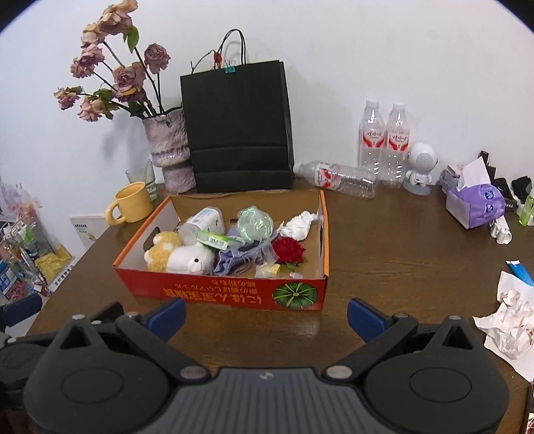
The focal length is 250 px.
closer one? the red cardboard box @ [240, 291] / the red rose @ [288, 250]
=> red cardboard box
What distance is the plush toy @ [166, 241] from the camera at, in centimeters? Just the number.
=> 40.4
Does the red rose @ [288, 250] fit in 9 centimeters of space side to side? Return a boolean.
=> True
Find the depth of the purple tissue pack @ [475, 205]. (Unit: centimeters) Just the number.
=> 38.6
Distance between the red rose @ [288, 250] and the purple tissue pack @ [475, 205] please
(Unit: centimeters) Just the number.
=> 42.0
